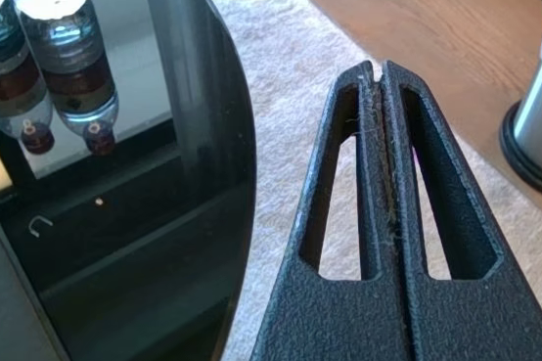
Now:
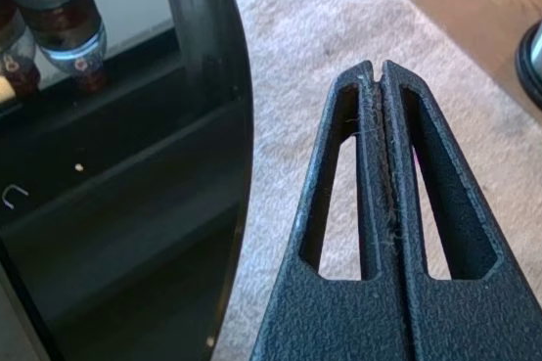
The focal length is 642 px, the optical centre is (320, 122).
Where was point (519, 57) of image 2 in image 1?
[502, 133]
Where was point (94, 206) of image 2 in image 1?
[111, 235]
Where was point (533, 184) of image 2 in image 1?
[520, 252]
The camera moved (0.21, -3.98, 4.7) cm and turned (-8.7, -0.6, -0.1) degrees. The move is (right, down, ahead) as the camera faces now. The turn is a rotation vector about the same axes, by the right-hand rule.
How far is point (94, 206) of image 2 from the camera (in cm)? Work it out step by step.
In image 1: (111, 235)
Lens distortion: small
Corrected for the turn = (111, 235) rotated by (8.7, 0.6, 0.1) degrees = (121, 136)
Disparity in y = 136 - 206 = -70 px
Pixels from centre = 136 - 122 = 14 px
Depth = (focal length · move down - pixels from centre · move ahead) / disparity = (642 · (-3.98) - 14 · 4.7) / (-70) = (-2555.16 - 65.8) / (-70) = -2620.96 / (-70) = 37.4 cm
